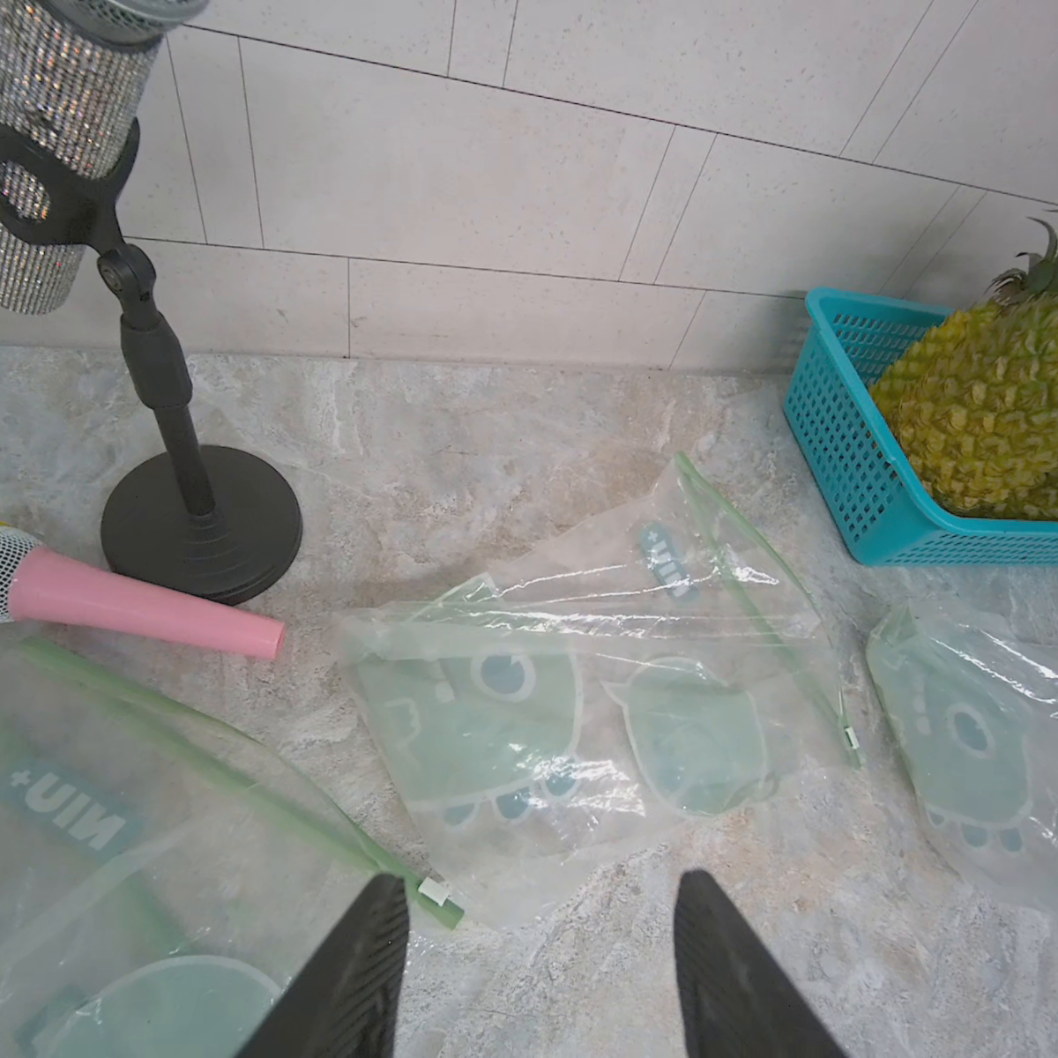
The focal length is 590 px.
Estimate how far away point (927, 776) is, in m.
0.431
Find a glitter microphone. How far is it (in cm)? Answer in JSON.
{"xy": [53, 137], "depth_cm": 19.2}
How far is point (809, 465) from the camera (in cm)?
57.4
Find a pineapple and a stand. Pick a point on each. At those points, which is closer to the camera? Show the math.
Pineapple: at (996, 404), depth ≈ 47.4 cm
Stand: at (201, 532), depth ≈ 36.0 cm
Compare the depths: 36.0 < 47.4
Closer to the camera: stand
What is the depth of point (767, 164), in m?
0.478
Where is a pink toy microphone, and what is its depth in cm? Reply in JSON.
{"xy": [108, 605], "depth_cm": 31.2}
